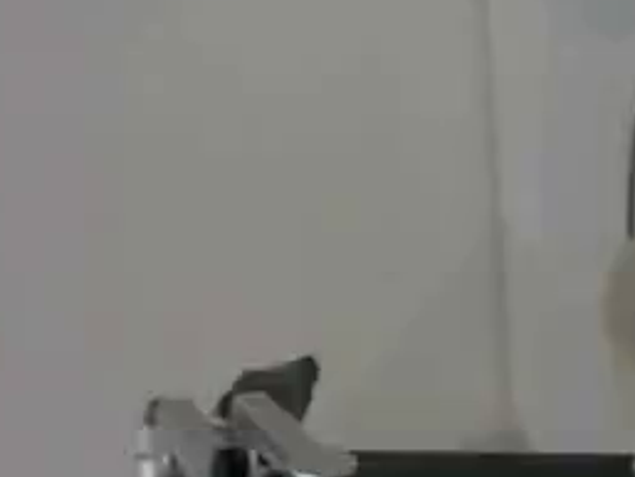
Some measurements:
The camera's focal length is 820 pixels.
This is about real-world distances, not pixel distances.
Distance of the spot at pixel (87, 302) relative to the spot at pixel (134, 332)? 3.9 cm
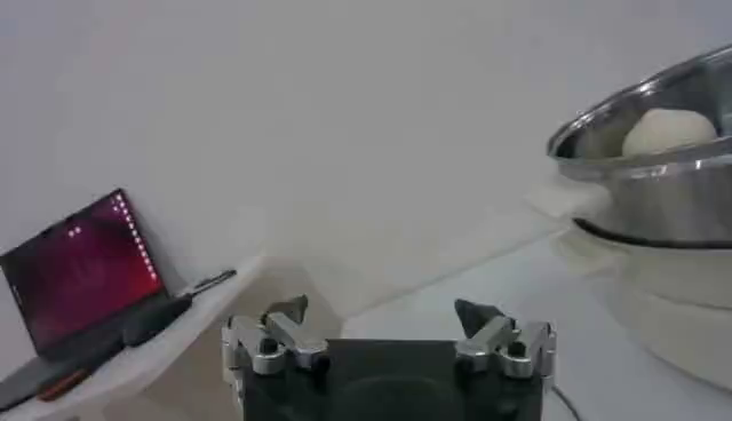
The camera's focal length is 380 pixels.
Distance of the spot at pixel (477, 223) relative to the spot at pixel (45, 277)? 98.8 cm
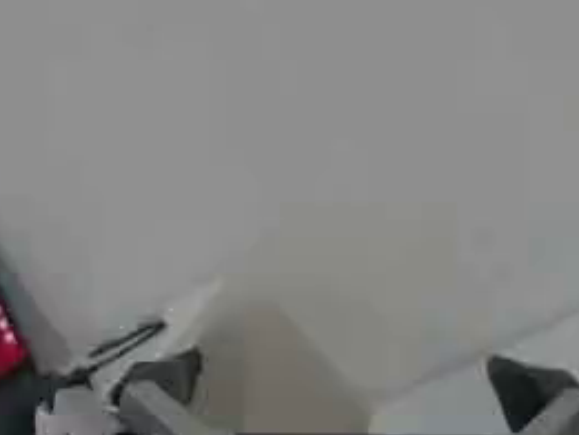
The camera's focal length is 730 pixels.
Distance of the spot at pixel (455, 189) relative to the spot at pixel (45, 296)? 50.6 cm
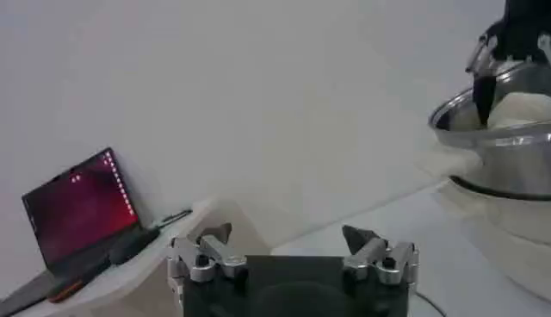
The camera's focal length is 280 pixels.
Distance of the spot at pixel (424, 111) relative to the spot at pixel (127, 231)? 86.8 cm
